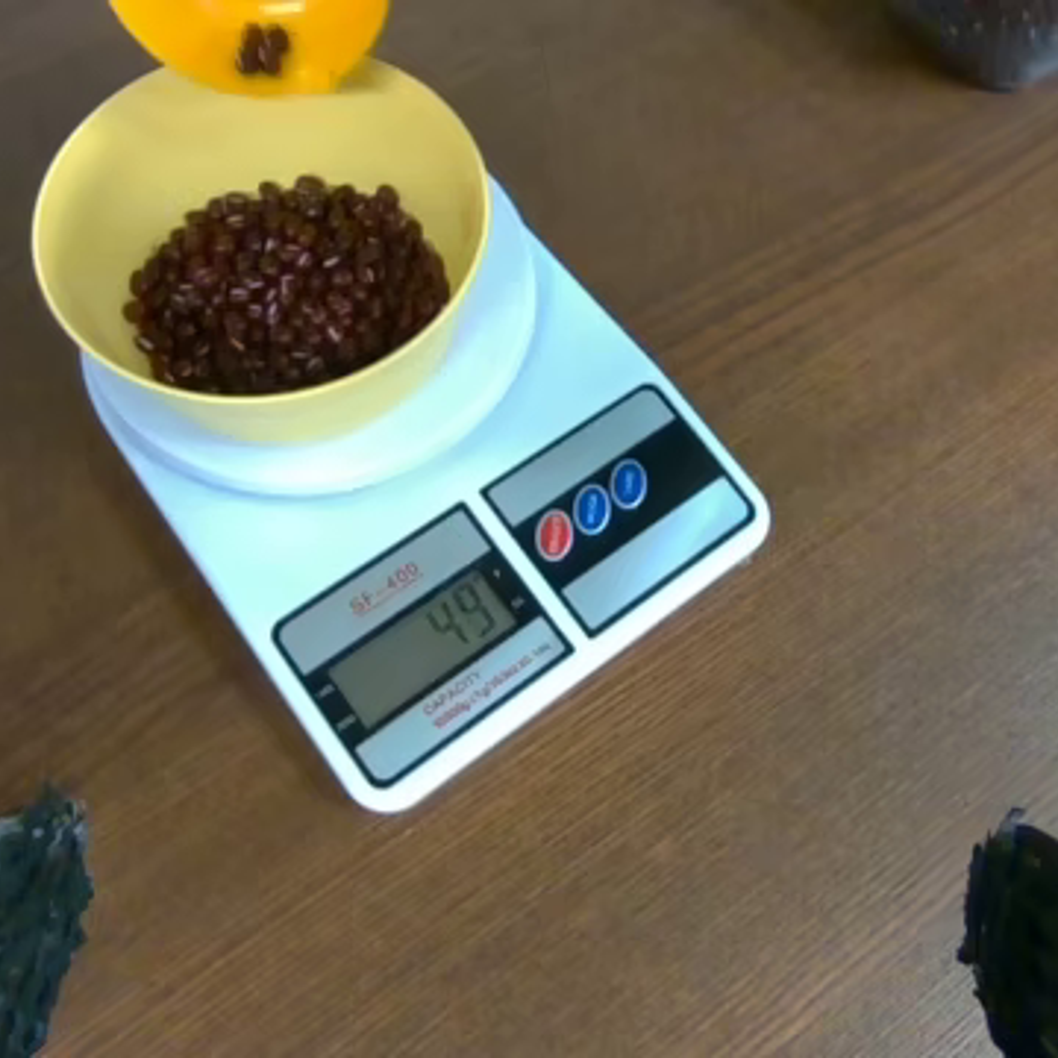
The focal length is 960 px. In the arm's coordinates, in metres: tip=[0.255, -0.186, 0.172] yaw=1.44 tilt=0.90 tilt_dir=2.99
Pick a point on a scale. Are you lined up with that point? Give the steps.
Scale: pixel (445, 553)
Where the gripper would land if lowered vertically: (523, 943)
Offset right in the picture ≈ -0.025 m
Offset up in the picture ≈ 0.105 m
Picture right, in the arm's axes = (cos(yaw), sin(yaw)) = (cos(1.44), sin(1.44)) = (0.130, 0.991)
Picture up, in the arm's axes = (-sin(yaw), cos(yaw)) = (-0.991, 0.130)
Move = offset right · picture right + offset up · picture up = -0.025 · (0.130, 0.991) + 0.105 · (-0.991, 0.130) = (-0.107, -0.011) m
New position = tip + move = (0.255, -0.186) + (-0.107, -0.011) = (0.148, -0.197) m
Length of the move = √((-0.107)² + (-0.011)²) = 0.108 m
Lined up (within 0.02 m)? 0.108 ≥ 0.02, so no
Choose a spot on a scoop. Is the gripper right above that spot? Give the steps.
Scoop: pixel (310, 74)
Where the gripper would land if lowered vertically: (523, 943)
Offset right in the picture ≈ -0.057 m
Offset up in the picture ≈ 0.198 m
Picture right, in the arm's axes = (cos(yaw), sin(yaw)) = (cos(1.44), sin(1.44)) = (0.130, 0.991)
Picture up, in the arm's axes = (-sin(yaw), cos(yaw)) = (-0.991, 0.130)
Move = offset right · picture right + offset up · picture up = -0.057 · (0.130, 0.991) + 0.198 · (-0.991, 0.130) = (-0.204, -0.031) m
New position = tip + move = (0.255, -0.186) + (-0.204, -0.031) = (0.051, -0.217) m
Length of the move = √((-0.204)² + (-0.031)²) = 0.206 m
Lined up (within 0.02 m)? 0.206 ≥ 0.02, so no
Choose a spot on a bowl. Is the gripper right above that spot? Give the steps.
Bowl: pixel (177, 145)
Where the gripper would land if lowered vertically: (523, 943)
Offset right in the picture ≈ -0.106 m
Offset up in the picture ≈ 0.214 m
Picture right, in the arm's axes = (cos(yaw), sin(yaw)) = (cos(1.44), sin(1.44)) = (0.130, 0.991)
Picture up, in the arm's axes = (-sin(yaw), cos(yaw)) = (-0.991, 0.130)
Move = offset right · picture right + offset up · picture up = -0.106 · (0.130, 0.991) + 0.214 · (-0.991, 0.130) = (-0.226, -0.077) m
New position = tip + move = (0.255, -0.186) + (-0.226, -0.077) = (0.029, -0.263) m
Length of the move = √((-0.226)² + (-0.077)²) = 0.239 m
Lined up (within 0.02 m)? 0.239 ≥ 0.02, so no
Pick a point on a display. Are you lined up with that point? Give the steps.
Display: pixel (459, 621)
Where the gripper would land if lowered vertically: (523, 943)
Offset right in the picture ≈ -0.019 m
Offset up in the picture ≈ 0.085 m
Picture right, in the arm's axes = (cos(yaw), sin(yaw)) = (cos(1.44), sin(1.44)) = (0.130, 0.991)
Picture up, in the arm's axes = (-sin(yaw), cos(yaw)) = (-0.991, 0.130)
Move = offset right · picture right + offset up · picture up = -0.019 · (0.130, 0.991) + 0.085 · (-0.991, 0.130) = (-0.087, -0.008) m
New position = tip + move = (0.255, -0.186) + (-0.087, -0.008) = (0.168, -0.194) m
Length of the move = √((-0.087)² + (-0.008)²) = 0.087 m
Lined up (within 0.02 m)? 0.087 ≥ 0.02, so no
